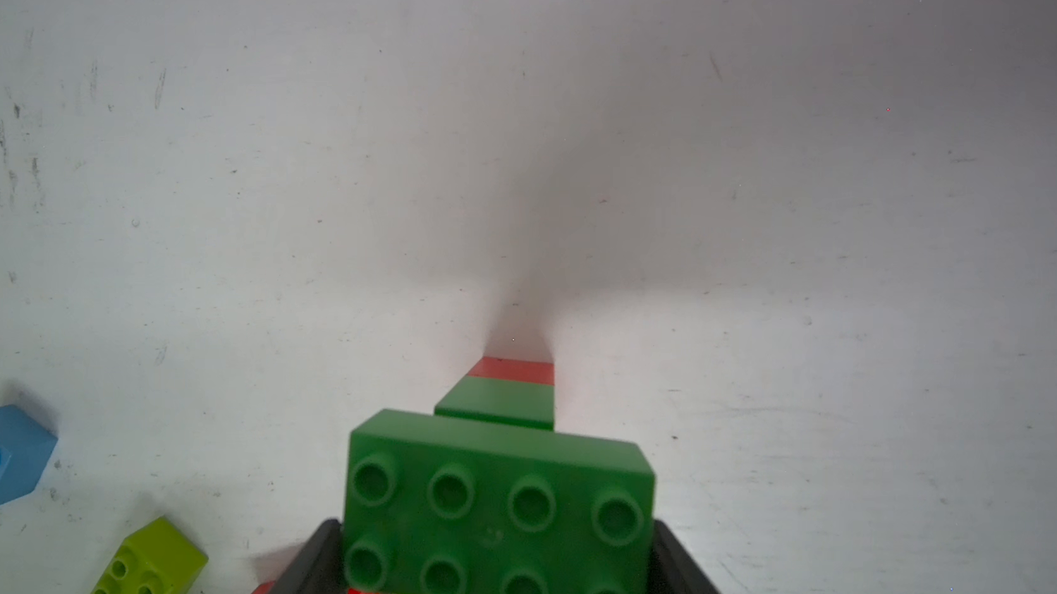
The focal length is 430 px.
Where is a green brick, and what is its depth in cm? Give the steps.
Position in the image: (499, 517)
Endpoints: (346, 500), (650, 542)
Apparent size = √((650 - 346)² + (542 - 500)²) = 307 px
Actual size ≈ 5.9 cm
Distance = focal length × actual size / apparent size = 430 × 5.9 / 307 = 8.3 cm
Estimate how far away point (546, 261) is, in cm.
18.4
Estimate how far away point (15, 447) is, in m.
0.203
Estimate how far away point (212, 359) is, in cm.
20.6
